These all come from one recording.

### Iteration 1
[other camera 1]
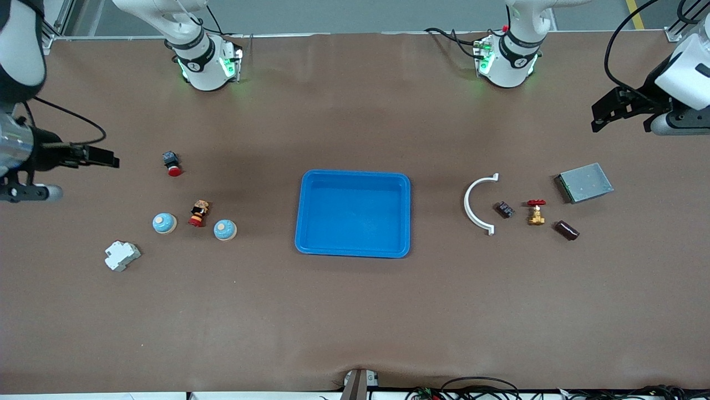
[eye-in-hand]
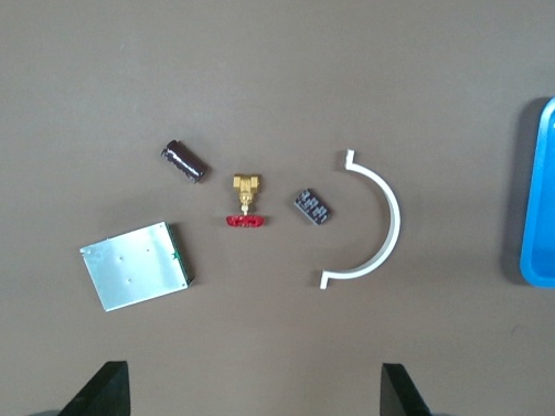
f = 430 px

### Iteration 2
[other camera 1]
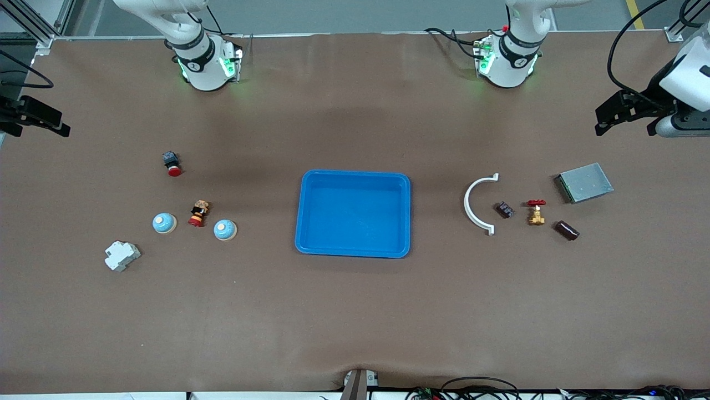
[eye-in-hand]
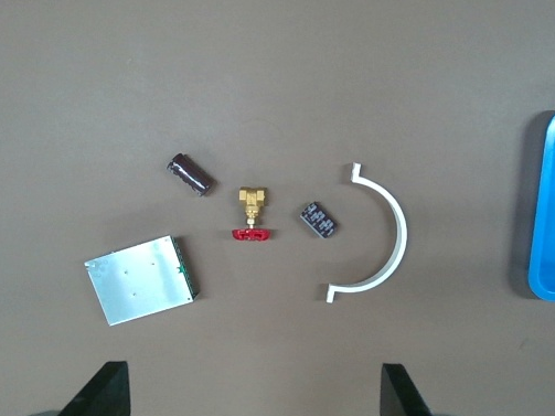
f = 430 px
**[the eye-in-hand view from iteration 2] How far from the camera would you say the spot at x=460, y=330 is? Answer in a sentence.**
The distance from the camera to the spot at x=460, y=330 comes out to 619 mm.

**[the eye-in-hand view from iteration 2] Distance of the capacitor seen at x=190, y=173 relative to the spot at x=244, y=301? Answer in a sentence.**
distance from the spot at x=244, y=301 to the capacitor seen at x=190, y=173 is roughly 203 mm

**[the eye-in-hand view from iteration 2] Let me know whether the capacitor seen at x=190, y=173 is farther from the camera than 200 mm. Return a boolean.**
true

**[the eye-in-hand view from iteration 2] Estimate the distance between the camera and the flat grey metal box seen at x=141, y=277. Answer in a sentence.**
By my estimate, the flat grey metal box seen at x=141, y=277 is 593 mm from the camera.

